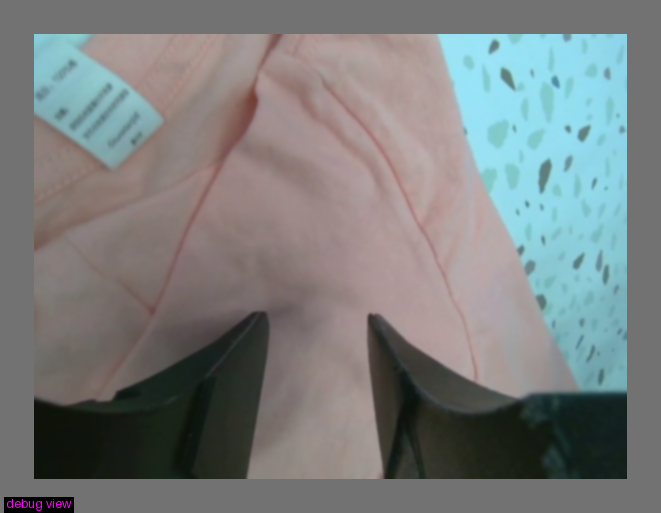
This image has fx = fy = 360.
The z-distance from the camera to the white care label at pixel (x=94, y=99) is 12.0 centimetres.
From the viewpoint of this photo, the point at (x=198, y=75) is 13.5 centimetres away.
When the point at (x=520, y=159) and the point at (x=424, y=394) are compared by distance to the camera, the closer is the point at (x=424, y=394).
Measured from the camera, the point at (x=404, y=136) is 18.2 centimetres away.
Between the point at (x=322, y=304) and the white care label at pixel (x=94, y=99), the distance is 12.0 centimetres.
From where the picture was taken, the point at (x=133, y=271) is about 13.2 centimetres away.
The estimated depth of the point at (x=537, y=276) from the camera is 28.2 centimetres.
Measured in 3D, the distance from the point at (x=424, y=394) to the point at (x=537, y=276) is 25.7 centimetres.
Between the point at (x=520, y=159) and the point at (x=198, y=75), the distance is 21.0 centimetres.
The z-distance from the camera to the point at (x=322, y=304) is 17.5 centimetres.
